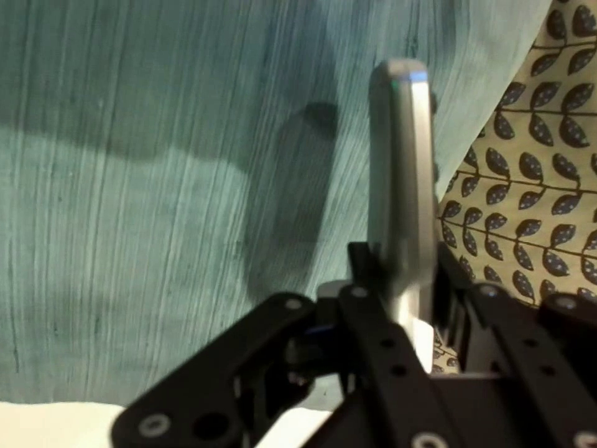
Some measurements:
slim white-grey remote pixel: [405, 168]
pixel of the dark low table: not in the image
